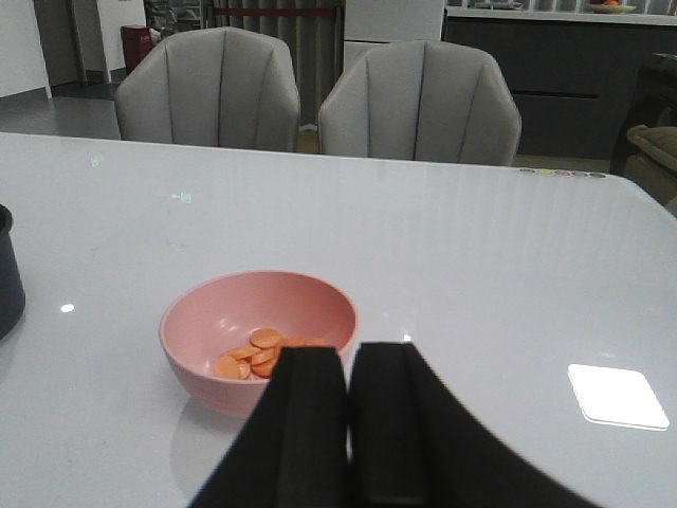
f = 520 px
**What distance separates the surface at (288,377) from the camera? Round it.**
10 cm.

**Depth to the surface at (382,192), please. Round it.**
77 cm.

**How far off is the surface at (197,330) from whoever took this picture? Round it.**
39 cm.

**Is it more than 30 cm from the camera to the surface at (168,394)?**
Yes.

